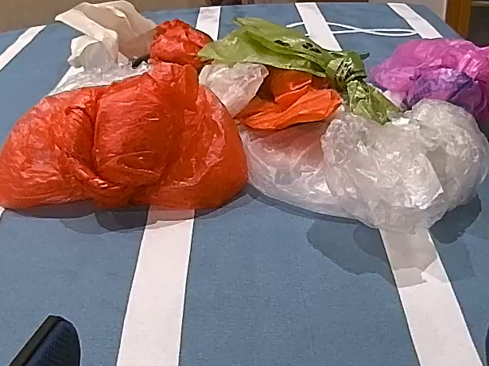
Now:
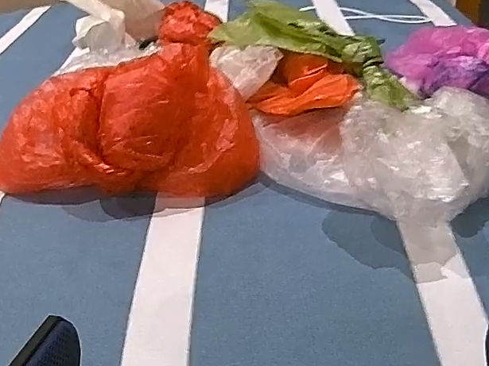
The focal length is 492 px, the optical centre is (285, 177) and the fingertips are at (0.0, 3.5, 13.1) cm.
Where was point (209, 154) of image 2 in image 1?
[198, 168]
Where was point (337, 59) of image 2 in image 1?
[321, 75]
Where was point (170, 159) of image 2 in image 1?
[161, 174]
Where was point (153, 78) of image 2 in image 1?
[143, 97]
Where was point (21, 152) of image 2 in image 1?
[19, 168]
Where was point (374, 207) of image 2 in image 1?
[355, 216]
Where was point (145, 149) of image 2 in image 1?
[138, 165]
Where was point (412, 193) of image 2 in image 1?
[390, 202]
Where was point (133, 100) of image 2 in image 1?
[126, 118]
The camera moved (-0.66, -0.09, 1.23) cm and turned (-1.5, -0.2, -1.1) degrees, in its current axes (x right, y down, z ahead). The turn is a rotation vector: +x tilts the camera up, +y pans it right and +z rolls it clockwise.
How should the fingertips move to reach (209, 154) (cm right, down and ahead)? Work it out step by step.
Match in image 1: (198, 168)
Lens distortion: small
Without the rotation = (198, 168) rotated by (1.5, 0.2, 1.1) degrees = (200, 153)
Disparity in x = 200 − 209 = -9 px, too small to triangulate
Estimated depth ≈ 26.9 cm
Right of the camera = (x − centre x) × depth / focal length = (209 − 285) × 26.9 / 492 = -4.2 cm
Down from the camera = (y − centre y) × depth / focal length = (154 − 177) × 26.9 / 492 = -1.3 cm
From the fingertips = (right, down, depth) − fingertips = (-4.2, -1.3, 26.9) − (0.0, 3.5, 13.1) = (-4.2, -4.8, 13.8) cm
Between the fingers? no
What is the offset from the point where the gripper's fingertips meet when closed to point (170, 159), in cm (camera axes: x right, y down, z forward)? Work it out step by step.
Match in image 1: (161, 174)
Lens distortion: small
Without the rotation = (161, 174) rotated by (1.5, 0.2, 1.1) degrees = (163, 159)
Disparity in x = 163 − 170 = -7 px, too small to triangulate
Estimated depth ≈ 26.2 cm
Right of the camera = (x − centre x) × depth / focal length = (170 − 285) × 26.2 / 492 = -6.1 cm
Down from the camera = (y − centre y) × depth / focal length = (159 − 177) × 26.2 / 492 = -1.0 cm
From the fingertips = (right, down, depth) − fingertips = (-6.1, -1.0, 26.2) − (0.0, 3.5, 13.1) = (-6.1, -4.5, 13.1) cm
Between the fingers? no
